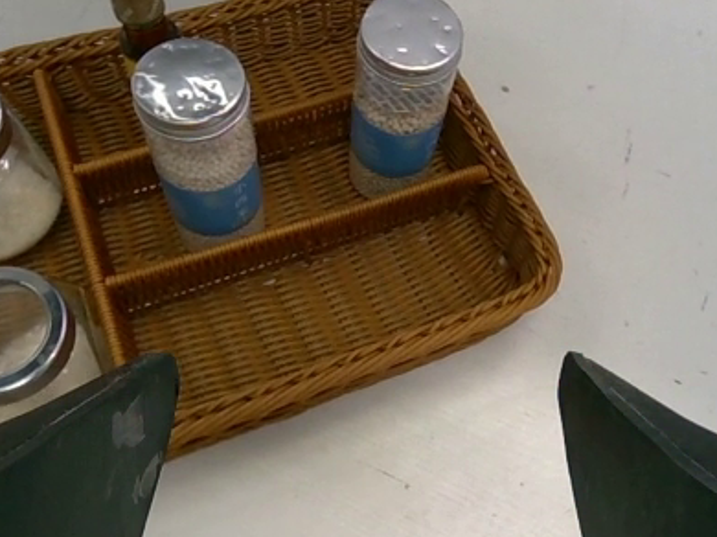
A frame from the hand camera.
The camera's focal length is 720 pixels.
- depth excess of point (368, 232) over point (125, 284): 6.5 centimeters
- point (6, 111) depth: 42.2 centimeters
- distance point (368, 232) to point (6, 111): 23.1 centimeters
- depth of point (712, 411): 47.1 centimeters
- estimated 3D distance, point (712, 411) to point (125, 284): 38.9 centimeters
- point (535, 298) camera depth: 43.3 centimeters
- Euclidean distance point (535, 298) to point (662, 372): 12.5 centimeters
